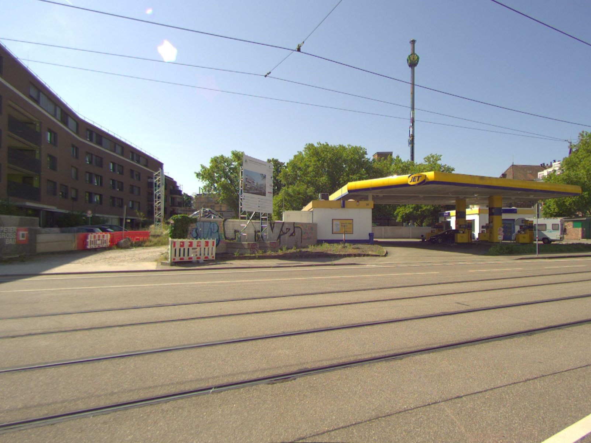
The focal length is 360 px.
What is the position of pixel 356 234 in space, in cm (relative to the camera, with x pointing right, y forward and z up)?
(530, 3095, -109)

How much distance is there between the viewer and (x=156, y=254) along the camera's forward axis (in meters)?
19.1

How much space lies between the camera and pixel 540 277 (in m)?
10.9

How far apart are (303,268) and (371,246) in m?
11.0

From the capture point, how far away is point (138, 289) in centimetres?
891

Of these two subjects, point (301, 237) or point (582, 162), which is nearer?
point (301, 237)

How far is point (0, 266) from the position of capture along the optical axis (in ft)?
47.3

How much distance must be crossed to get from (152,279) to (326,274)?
16.9 ft

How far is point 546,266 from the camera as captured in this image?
13.9 metres

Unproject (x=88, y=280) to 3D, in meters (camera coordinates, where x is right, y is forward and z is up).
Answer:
(-5.92, 10.78, -1.63)

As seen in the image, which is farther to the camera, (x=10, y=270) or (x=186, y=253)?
(x=186, y=253)

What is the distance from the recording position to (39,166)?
42.2m

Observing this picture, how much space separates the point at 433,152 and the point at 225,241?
6434cm

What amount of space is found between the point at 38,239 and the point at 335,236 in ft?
66.3

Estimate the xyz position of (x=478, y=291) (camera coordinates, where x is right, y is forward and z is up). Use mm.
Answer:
(4352, 8415, -1596)

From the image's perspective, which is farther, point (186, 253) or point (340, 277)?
point (186, 253)

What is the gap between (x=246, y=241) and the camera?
20219mm

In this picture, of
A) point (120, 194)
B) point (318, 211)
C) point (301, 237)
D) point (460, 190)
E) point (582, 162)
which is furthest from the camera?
point (120, 194)

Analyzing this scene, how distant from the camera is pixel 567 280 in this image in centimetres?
1012

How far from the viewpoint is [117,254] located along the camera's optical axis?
62.5 feet

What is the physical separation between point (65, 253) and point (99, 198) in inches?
1827

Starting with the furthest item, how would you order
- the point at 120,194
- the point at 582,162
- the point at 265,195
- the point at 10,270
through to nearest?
the point at 120,194 → the point at 582,162 → the point at 265,195 → the point at 10,270

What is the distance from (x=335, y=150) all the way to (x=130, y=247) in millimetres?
54802
